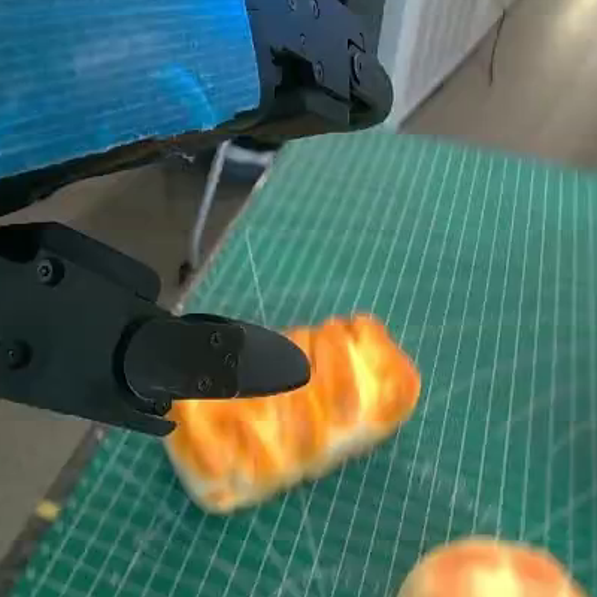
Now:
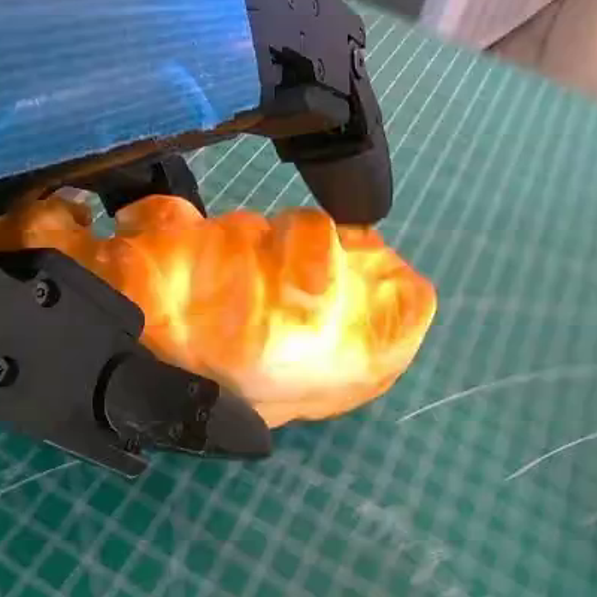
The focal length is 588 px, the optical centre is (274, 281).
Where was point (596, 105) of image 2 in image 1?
[519, 160]
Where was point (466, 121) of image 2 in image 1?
[425, 196]
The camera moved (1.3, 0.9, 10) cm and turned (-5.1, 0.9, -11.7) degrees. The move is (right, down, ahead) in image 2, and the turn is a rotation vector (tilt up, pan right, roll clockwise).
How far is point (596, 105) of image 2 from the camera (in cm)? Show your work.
Match in image 1: (519, 160)
Lens distortion: small
Without the rotation = (519, 160) rotated by (5.1, -0.9, 11.7) degrees = (538, 158)
Disparity in x = 538 - 596 = -58 px
Pixels from centre = 538 - 274 = 264 px
Depth = (focal length * move right - pixels from centre * move ahead) / disparity = (588 * 1.3 - 264 * 10) / (-58) = (764.4 - 2640) / (-58) = -1875.6 / (-58) = 32.3 cm
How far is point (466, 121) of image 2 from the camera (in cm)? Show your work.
Match in image 1: (425, 196)
Lens distortion: small
Without the rotation = (425, 196) rotated by (5.1, -0.9, 11.7) degrees = (437, 175)
Disparity in y = 175 - 121 = 54 px
Pixels from centre = 175 - 281 = -106 px
Depth = (focal length * move down - pixels from centre * move ahead) / disparity = (588 * 0.9 - (-106) * 10) / 54 = (529.2 - (-1060)) / 54 = 1589.2 / 54 = 29.4 cm
